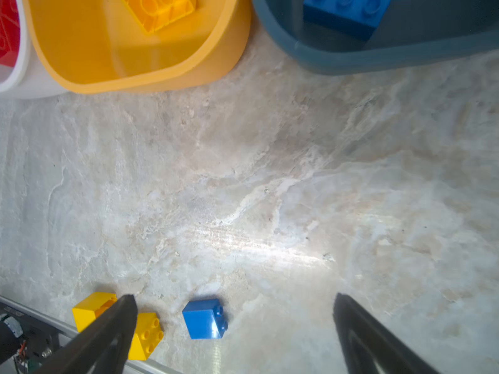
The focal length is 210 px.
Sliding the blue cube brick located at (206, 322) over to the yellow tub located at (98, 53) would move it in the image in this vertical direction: up.
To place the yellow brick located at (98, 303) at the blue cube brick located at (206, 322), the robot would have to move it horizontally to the right in the image.
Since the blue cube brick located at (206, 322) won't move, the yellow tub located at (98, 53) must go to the right in the image to meet it.
